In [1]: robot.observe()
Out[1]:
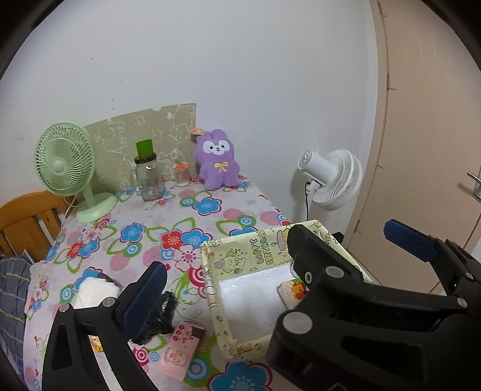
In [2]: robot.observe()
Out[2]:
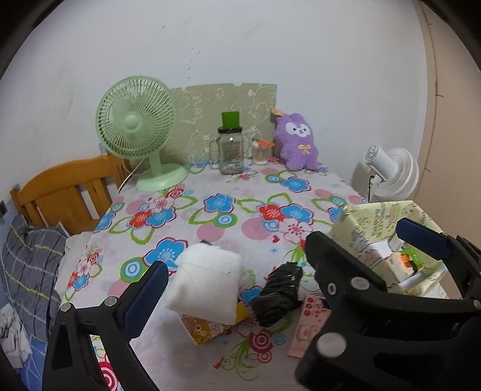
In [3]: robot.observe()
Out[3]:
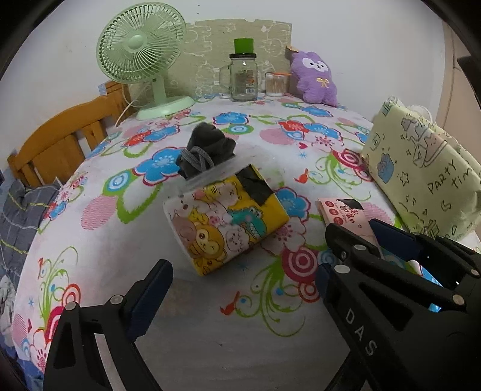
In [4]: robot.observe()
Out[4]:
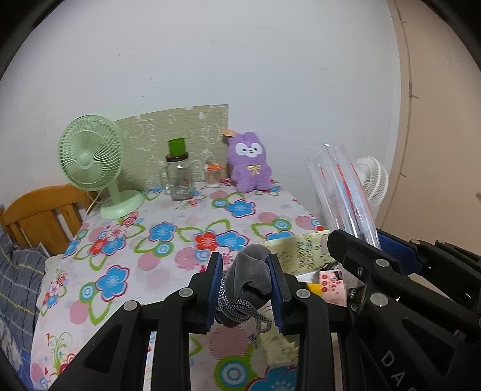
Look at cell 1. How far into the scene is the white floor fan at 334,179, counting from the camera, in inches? Around 28.0 inches
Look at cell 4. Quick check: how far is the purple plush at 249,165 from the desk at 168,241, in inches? Around 13.5 inches
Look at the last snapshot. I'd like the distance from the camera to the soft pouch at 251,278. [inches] Around 3.9 inches
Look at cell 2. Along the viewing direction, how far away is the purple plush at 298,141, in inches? Around 21.9 inches
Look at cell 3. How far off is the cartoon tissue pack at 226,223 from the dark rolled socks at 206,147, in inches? Around 3.2 inches
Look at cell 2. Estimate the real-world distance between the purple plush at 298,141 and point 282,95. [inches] Around 7.9 inches
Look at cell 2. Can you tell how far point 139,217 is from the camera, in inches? Around 15.5 inches
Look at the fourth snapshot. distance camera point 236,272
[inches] Around 3.9 inches
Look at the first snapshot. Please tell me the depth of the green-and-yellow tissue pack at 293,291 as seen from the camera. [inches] Around 9.9 inches
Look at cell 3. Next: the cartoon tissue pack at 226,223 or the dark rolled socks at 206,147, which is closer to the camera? The cartoon tissue pack
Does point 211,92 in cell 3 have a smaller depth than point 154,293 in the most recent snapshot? No
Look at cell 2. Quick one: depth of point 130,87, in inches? Around 11.6 inches
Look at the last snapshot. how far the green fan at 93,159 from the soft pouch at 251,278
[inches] Around 19.1 inches
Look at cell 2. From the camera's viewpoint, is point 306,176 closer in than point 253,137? Yes
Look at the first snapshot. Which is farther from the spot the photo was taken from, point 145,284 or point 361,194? Point 361,194
